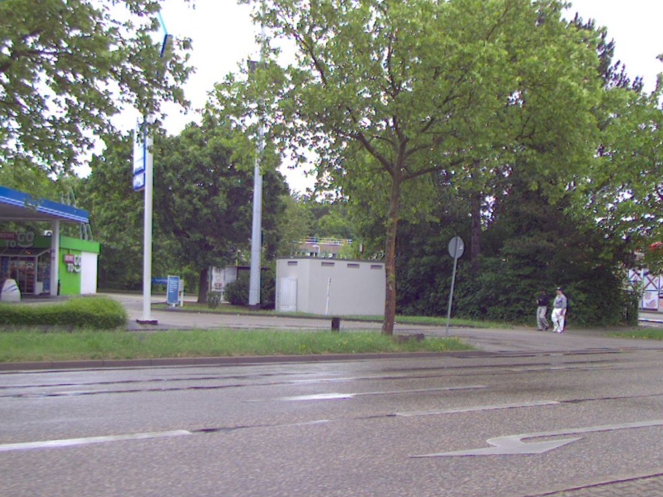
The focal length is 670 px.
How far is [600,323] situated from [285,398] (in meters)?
25.2

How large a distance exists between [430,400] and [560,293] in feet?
64.8

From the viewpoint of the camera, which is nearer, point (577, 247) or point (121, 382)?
point (121, 382)

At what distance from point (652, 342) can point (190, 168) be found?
70.2ft

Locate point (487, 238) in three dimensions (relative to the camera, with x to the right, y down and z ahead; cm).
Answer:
(884, -50, 3950)

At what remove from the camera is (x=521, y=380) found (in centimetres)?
1244

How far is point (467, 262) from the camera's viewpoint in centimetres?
3608

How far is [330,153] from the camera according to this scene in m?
20.7

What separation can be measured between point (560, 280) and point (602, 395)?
2223 cm

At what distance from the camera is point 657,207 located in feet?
92.0

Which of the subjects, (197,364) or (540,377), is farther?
(197,364)

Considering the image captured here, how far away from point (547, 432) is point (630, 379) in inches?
240

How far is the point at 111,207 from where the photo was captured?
32.0m

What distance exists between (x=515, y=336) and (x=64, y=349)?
15541 mm

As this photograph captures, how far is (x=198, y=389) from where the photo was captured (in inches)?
390

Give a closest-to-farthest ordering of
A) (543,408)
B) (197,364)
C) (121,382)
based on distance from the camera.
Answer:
1. (543,408)
2. (121,382)
3. (197,364)

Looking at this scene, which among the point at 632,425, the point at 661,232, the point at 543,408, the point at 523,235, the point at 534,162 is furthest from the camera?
the point at 523,235

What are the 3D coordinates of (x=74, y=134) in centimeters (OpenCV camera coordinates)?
(-502, -214, 1284)

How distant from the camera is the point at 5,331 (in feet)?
47.5

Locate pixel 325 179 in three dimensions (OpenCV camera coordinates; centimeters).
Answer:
(-23, -212, 2192)

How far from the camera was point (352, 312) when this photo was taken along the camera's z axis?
29.3m

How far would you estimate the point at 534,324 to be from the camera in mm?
28613
